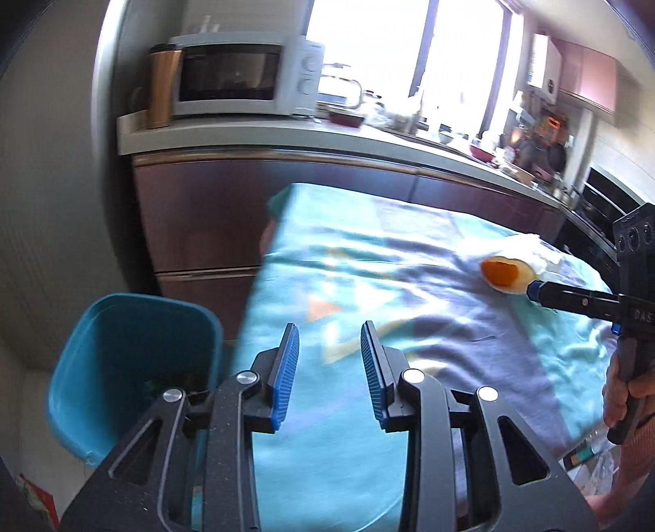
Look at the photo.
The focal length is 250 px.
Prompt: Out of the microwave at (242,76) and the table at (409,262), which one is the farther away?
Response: microwave

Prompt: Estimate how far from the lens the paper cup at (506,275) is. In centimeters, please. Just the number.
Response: 27.4

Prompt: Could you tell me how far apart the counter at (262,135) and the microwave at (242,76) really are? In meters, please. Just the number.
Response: 0.252

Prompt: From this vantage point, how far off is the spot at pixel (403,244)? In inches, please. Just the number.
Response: 12.5

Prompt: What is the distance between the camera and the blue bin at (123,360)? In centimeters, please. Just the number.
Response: 24.0

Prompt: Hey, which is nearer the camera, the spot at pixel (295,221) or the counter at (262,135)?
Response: spot at pixel (295,221)

